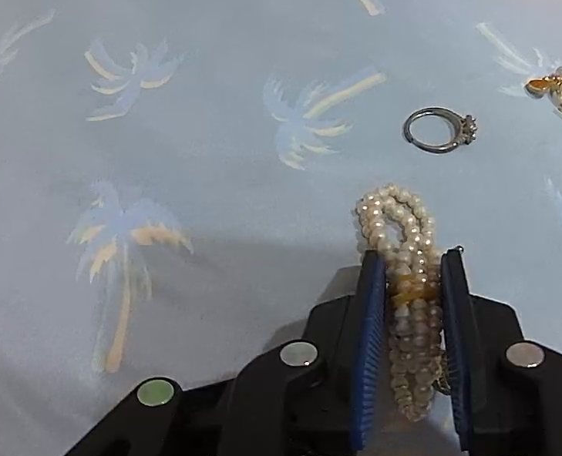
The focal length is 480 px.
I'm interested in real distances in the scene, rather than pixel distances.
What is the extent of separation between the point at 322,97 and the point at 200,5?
0.267ft

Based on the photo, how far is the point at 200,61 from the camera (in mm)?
178

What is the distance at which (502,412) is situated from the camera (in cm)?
6.5

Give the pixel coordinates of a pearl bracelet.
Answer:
(403, 257)

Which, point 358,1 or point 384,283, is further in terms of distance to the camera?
point 358,1

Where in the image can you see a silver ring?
[441,130]

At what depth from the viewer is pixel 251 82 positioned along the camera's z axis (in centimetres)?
17.1

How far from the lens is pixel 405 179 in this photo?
14.6 centimetres

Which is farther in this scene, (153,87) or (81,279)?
(153,87)

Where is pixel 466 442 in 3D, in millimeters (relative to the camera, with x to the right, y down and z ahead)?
(27, 36, 68)

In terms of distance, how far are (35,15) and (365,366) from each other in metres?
0.227

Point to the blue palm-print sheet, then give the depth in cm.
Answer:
(103, 26), 19.4 cm

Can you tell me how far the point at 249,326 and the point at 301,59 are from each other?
105 millimetres

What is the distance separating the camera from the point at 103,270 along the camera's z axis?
13.8 cm

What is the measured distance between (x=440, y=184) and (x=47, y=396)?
13.9cm

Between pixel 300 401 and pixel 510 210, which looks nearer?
pixel 300 401

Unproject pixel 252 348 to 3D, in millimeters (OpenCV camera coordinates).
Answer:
(-9, 32, 124)

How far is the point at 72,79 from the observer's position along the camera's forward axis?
178mm

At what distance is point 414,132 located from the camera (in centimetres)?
15.5

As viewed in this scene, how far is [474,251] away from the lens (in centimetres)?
13.2
